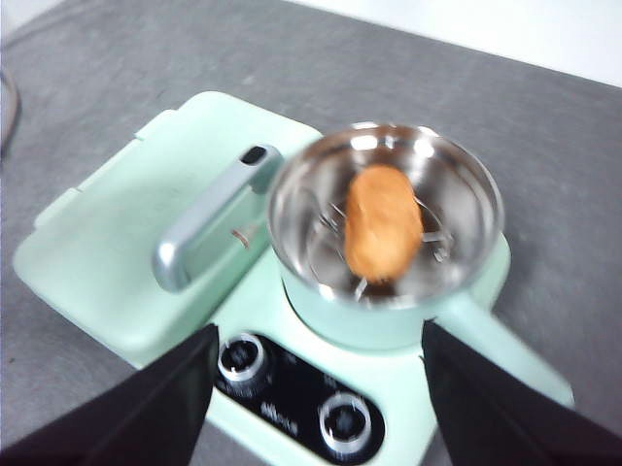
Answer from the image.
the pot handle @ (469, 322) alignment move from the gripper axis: 9.1 centimetres right / 7.6 centimetres down
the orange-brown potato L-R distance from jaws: 4.3 centimetres right
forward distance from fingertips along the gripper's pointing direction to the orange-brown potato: 17.4 centimetres
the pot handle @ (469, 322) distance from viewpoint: 26.6 centimetres
